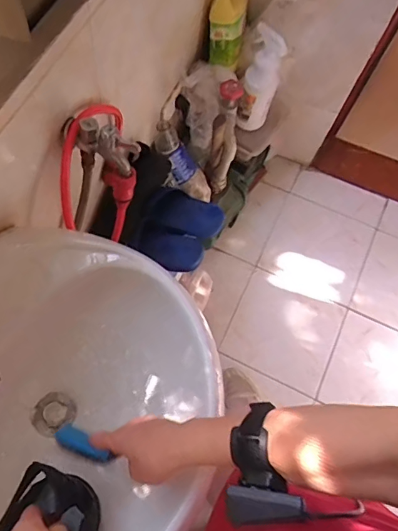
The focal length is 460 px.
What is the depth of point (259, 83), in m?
1.091
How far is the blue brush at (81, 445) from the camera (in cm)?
56.0
